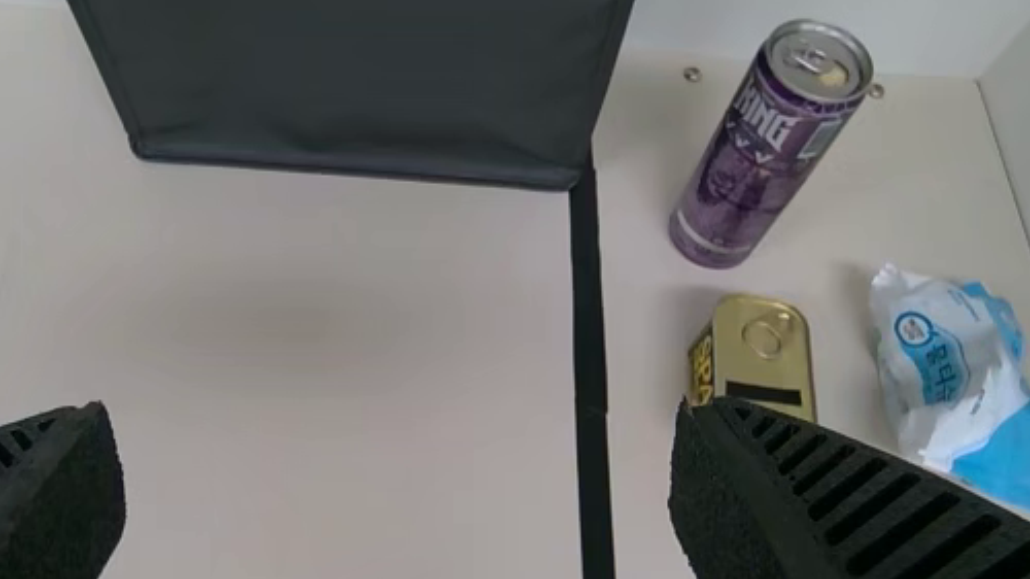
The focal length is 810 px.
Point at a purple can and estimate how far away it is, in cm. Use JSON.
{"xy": [769, 147], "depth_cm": 41.9}
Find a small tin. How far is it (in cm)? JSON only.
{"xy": [757, 355], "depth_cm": 44.7}
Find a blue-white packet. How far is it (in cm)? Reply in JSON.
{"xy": [965, 382], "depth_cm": 43.6}
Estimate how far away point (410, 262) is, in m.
0.508
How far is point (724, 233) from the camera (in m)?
0.491
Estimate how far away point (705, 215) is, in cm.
48.9
